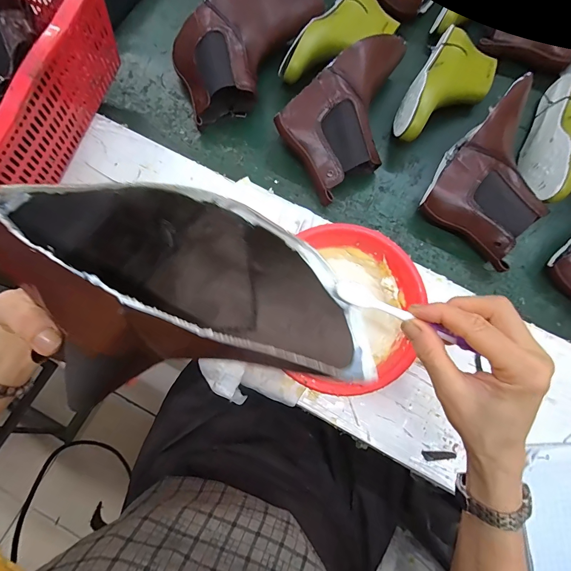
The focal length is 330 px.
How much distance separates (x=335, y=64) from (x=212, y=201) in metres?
0.374

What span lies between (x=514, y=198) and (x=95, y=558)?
0.583m

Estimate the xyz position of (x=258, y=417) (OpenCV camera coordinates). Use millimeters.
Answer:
(-39, 190, 483)

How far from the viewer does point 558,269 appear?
488 mm

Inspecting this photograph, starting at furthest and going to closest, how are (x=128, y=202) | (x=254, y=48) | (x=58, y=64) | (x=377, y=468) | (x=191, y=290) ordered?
(x=254, y=48), (x=377, y=468), (x=58, y=64), (x=191, y=290), (x=128, y=202)

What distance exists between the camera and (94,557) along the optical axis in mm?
215

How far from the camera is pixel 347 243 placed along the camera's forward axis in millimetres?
412

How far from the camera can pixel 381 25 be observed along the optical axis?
1.899ft

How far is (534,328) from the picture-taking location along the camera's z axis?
0.457 metres

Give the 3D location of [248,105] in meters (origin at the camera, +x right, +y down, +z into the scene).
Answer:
(-0.062, -0.301, 0.561)

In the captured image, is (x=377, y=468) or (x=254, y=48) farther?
(x=254, y=48)

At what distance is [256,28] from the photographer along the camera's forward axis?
20.62 inches

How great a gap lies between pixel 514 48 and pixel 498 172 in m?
0.284

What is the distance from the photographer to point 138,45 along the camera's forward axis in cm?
60.1

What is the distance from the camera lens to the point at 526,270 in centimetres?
51.1

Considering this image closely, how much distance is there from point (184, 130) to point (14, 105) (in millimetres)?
251

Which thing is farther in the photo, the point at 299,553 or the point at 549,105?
the point at 549,105

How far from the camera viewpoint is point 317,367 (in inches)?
7.13

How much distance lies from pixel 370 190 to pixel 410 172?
0.247 feet

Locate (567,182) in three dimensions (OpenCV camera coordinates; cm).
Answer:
(39.3, -14.4, 46.6)

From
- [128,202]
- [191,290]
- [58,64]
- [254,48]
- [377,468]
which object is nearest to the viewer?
[128,202]

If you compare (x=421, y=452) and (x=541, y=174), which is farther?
(x=541, y=174)

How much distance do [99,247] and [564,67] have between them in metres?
0.764
